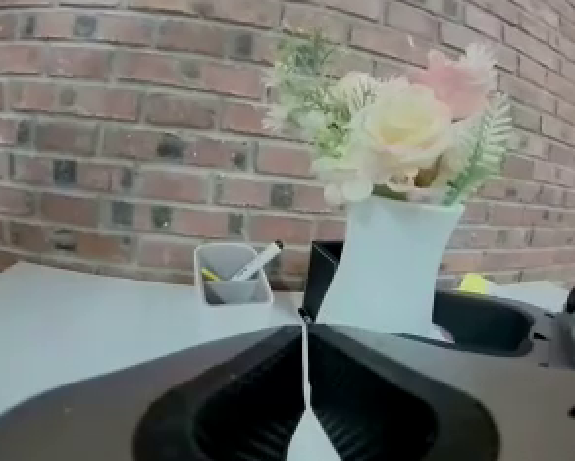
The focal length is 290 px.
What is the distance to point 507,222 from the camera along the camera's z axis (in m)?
0.617

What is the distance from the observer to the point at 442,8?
42.6 cm

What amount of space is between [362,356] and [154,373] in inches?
2.36

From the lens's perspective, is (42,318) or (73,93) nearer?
(42,318)

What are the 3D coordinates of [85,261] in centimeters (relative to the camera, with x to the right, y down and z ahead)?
(-34.5, 6.5, 46.2)

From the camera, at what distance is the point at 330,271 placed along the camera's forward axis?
395 millimetres

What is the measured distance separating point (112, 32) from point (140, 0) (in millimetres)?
66

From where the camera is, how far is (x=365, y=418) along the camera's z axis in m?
0.084

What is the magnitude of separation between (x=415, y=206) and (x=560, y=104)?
807 mm

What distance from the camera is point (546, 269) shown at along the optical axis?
71.3 centimetres

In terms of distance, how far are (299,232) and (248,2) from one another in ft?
1.288

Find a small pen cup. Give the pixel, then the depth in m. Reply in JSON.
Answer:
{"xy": [232, 263], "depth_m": 0.458}

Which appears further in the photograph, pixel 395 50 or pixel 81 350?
pixel 395 50

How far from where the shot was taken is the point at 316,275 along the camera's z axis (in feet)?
1.409

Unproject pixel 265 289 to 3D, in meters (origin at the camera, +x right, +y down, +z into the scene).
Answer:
(-0.029, 0.080, 0.402)

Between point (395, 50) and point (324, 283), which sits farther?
point (395, 50)

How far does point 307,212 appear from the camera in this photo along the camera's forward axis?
0.509 metres

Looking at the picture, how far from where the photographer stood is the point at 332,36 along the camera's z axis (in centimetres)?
41.5
